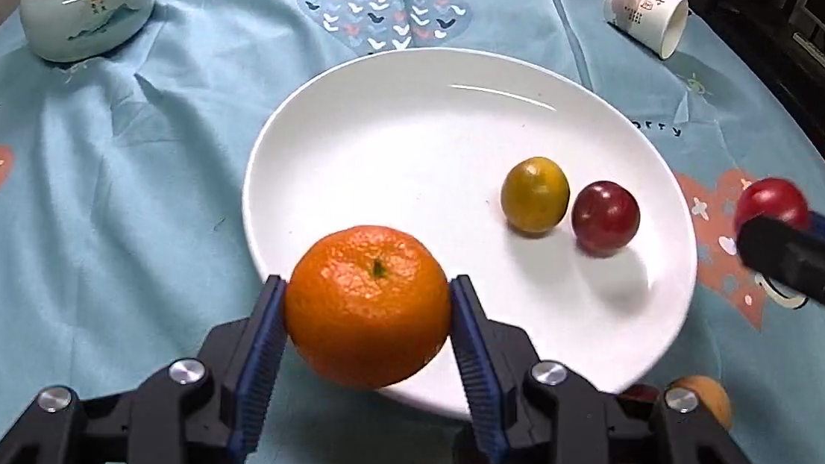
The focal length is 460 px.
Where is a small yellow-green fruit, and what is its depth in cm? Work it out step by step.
Pixel: (535, 195)
Edge pixels: (523, 160), (547, 233)
Size in pixels = √((547 - 523)² + (233 - 160)²) = 77 px
Physical size ≈ 4.1 cm
Depth = focal length · physical size / size in pixels = 460 · 4.1 / 77 = 24.5 cm
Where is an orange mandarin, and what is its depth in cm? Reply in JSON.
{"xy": [367, 305], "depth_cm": 10.3}
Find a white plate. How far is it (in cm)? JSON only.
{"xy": [404, 143], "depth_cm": 29.3}
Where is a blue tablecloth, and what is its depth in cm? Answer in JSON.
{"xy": [68, 218], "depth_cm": 23.4}
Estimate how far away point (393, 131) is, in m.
0.30
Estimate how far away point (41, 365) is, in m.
0.17
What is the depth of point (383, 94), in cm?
30.9
